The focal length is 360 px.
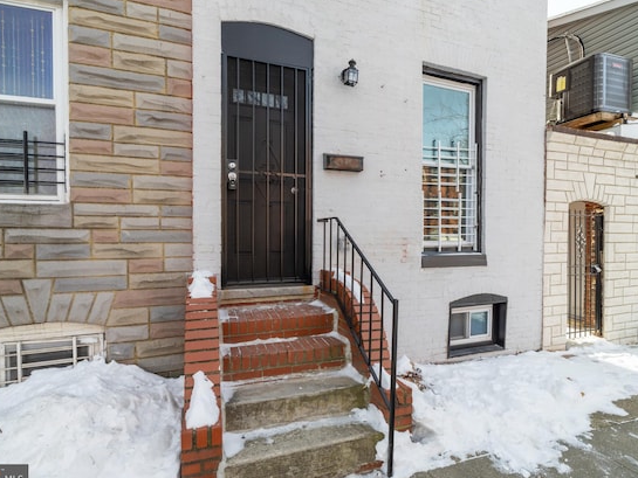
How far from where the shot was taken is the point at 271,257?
142 inches

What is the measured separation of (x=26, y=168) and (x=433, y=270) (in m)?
4.04

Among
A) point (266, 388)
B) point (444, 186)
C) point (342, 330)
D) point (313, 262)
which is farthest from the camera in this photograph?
point (444, 186)

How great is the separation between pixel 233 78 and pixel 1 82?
1.83 metres

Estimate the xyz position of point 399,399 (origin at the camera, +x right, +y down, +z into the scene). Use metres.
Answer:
(0.57, 1.14, 2.52)

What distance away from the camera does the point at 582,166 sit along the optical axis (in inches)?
195

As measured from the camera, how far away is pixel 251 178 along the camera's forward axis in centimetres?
351

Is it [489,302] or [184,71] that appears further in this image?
[489,302]

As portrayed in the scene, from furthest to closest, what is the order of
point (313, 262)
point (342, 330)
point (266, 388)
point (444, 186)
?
point (444, 186) → point (313, 262) → point (342, 330) → point (266, 388)

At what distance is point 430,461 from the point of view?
2.48 metres

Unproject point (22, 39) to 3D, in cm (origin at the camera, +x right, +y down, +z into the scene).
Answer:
(-241, -163, 294)

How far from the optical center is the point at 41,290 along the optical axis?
2851 mm

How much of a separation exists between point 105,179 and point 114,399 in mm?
1734

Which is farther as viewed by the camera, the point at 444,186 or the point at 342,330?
the point at 444,186

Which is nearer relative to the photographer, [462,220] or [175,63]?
[175,63]

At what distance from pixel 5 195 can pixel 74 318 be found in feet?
3.59

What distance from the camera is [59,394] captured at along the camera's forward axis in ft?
8.26

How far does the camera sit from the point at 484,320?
15.3ft

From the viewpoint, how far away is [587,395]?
11.2ft

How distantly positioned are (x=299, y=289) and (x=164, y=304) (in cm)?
123

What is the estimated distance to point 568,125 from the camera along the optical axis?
593 cm

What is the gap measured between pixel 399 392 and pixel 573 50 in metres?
7.43

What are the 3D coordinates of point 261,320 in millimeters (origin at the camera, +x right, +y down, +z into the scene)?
(-471, 673, 2933)
